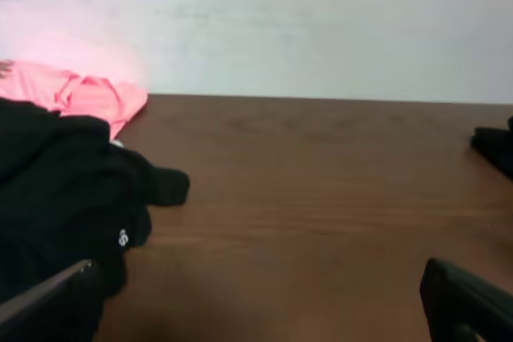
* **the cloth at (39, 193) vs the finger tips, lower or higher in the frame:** higher
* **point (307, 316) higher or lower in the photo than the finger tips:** lower
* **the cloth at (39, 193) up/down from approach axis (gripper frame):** down 2.8 inches
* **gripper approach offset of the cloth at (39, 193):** 6.2 inches
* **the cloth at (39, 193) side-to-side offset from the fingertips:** left 6.9 inches
